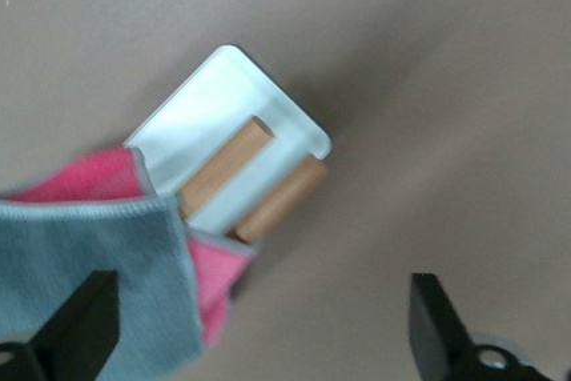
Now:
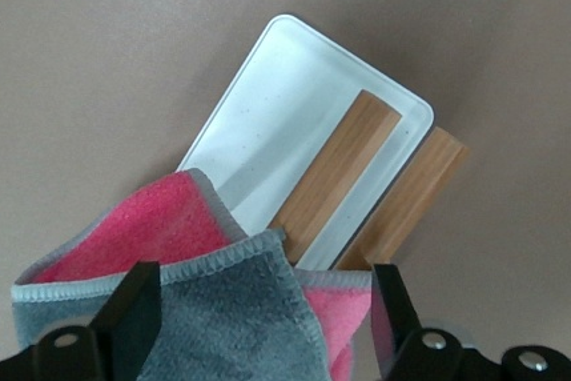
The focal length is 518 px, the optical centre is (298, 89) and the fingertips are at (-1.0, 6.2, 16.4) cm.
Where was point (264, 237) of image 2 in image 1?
[168, 200]
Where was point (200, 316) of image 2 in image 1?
[113, 242]
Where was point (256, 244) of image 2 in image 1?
[162, 203]
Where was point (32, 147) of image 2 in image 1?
[12, 104]
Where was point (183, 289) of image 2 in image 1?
[106, 223]
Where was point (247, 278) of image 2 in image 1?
[150, 224]
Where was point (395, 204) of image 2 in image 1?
[267, 198]
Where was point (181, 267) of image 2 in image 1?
[109, 208]
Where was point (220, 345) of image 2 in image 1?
[122, 264]
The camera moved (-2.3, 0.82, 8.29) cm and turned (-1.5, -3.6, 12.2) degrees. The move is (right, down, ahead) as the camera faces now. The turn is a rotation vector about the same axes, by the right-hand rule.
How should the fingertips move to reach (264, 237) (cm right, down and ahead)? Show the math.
Match in image 1: (168, 200)
Lens distortion: small
Corrected for the turn = (168, 200) rotated by (1.5, 3.6, -12.2) degrees = (227, 206)
Shift in x = 227 - 264 = -37 px
Pixels from centre = 227 - 298 = -71 px
Depth = (focal length * move right - pixels from centre * move ahead) / shift = (518 * (-2.3) - (-71) * 8.29) / (-37) = (-1191.4 - (-588.59)) / (-37) = -602.81 / (-37) = 16.3 cm
Right of the camera = (x - centre x) * depth / focal length = (264 - 298) * 16.3 / 518 = -1.1 cm
Down from the camera = (y - centre y) * depth / focal length = (237 - 89) * 16.3 / 518 = 4.7 cm
From the fingertips = (right, down, depth) - fingertips = (-1.1, 4.7, 16.3) - (-1.0, 6.2, 16.4) = (-0.1, -1.5, -0.1) cm
Would the fingertips close on that exact spot? maybe
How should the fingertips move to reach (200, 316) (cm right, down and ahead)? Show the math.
Match in image 1: (113, 242)
Lens distortion: small
Corrected for the turn = (113, 242) rotated by (1.5, 3.6, -12.2) degrees = (184, 256)
Shift in y = 256 - 316 = -60 px
Pixels from centre = 256 - 89 = 167 px
Depth = (focal length * move down - pixels from centre * move ahead) / shift = (518 * 0.82 - 167 * 8.29) / (-60) = (424.76 - 1384.43) / (-60) = -959.67 / (-60) = 16.0 cm
Right of the camera = (x - centre x) * depth / focal length = (200 - 298) * 16.0 / 518 = -3.0 cm
Down from the camera = (y - centre y) * depth / focal length = (316 - 89) * 16.0 / 518 = 7.0 cm
From the fingertips = (right, down, depth) - fingertips = (-3.0, 7.0, 16.0) - (-1.0, 6.2, 16.4) = (-2.0, 0.8, -0.4) cm
Would the fingertips close on that exact spot? maybe
